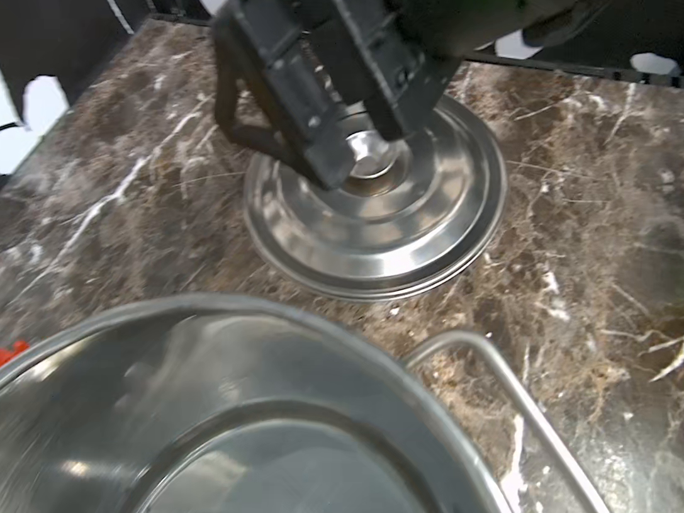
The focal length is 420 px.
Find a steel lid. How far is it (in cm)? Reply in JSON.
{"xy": [377, 238], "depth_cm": 38.6}
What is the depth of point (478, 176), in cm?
41.0
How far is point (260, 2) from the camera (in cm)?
13.5
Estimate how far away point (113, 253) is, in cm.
42.7
